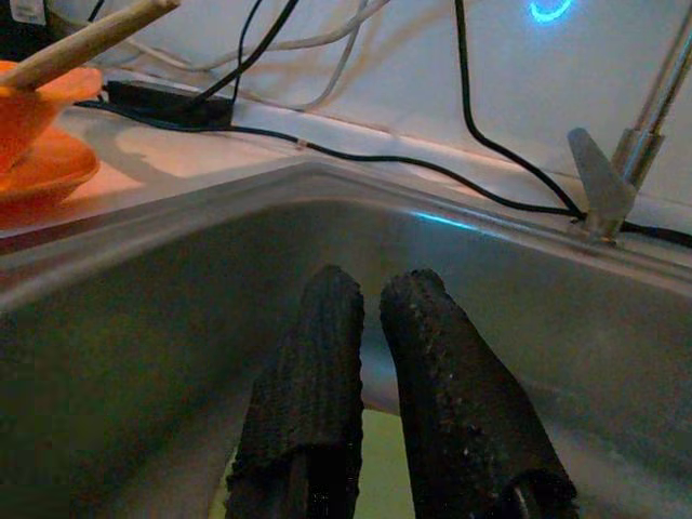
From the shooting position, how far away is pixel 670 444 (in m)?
0.325

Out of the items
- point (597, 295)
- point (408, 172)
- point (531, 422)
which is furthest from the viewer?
point (408, 172)

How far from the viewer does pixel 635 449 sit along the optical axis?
0.337 m

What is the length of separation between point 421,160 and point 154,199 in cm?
25.8

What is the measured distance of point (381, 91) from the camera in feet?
1.411

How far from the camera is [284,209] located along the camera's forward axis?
0.316 meters

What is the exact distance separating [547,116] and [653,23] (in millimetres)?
93

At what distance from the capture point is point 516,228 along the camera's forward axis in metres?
0.348

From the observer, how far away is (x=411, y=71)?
410 millimetres

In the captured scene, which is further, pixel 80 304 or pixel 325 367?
pixel 80 304

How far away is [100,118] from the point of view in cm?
43.5

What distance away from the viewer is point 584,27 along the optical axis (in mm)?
344

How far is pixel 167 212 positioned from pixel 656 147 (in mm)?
341

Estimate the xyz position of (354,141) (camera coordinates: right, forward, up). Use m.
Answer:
(0.007, 0.451, 0.118)

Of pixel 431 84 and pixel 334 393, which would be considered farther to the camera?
pixel 431 84

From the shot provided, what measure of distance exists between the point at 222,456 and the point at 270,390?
0.257 meters

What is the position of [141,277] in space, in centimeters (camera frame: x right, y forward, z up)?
(-10.1, 21.1, -1.2)

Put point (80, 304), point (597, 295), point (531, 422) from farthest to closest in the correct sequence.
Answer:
1. point (597, 295)
2. point (80, 304)
3. point (531, 422)

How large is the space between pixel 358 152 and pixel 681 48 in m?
0.270

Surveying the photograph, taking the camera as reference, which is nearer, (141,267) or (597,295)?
(141,267)

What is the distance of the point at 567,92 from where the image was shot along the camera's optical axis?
364mm

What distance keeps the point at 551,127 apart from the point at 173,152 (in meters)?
0.331

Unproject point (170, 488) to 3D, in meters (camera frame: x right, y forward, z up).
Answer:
(-0.106, 0.255, -0.140)
